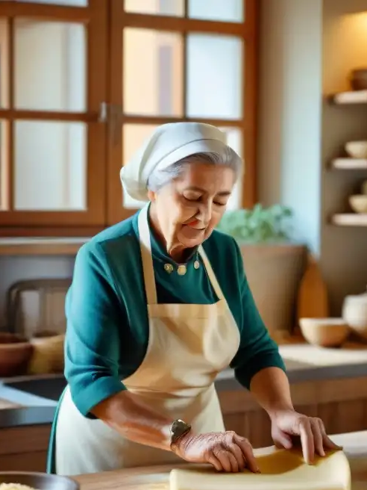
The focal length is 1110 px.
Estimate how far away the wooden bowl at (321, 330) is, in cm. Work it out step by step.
Edge pixels: (300, 330), (350, 330)
Physical size ≈ 19.5 cm
Size in pixels = 350 − 300 = 50 px
Distance from the camera = focal length × physical size ÷ size in pixels = 1110 × 19.5 ÷ 50 = 432.9 cm
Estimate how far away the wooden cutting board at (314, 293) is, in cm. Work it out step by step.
Edge pixels: (309, 253), (312, 318)
Physical size ≈ 26.7 cm
Size in pixels = √((312 − 309)² + (318 − 253)²) = 65 px
Distance from the camera = focal length × physical size ÷ size in pixels = 1110 × 26.7 ÷ 65 = 456.0 cm
